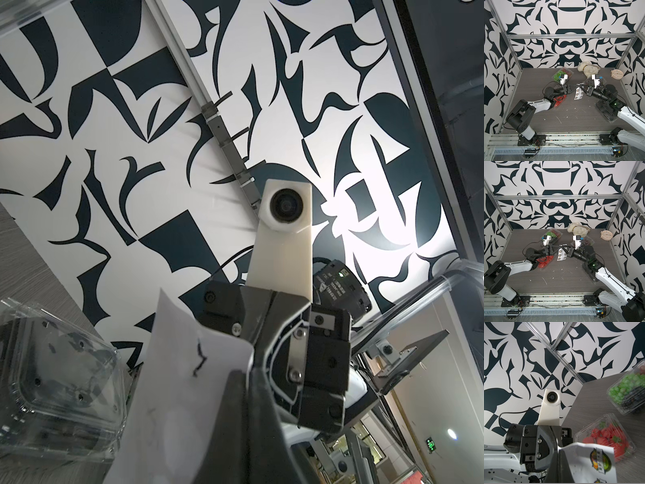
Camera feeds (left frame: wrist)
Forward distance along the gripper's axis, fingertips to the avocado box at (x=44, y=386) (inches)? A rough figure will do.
About 5in

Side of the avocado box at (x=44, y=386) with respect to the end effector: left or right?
Left

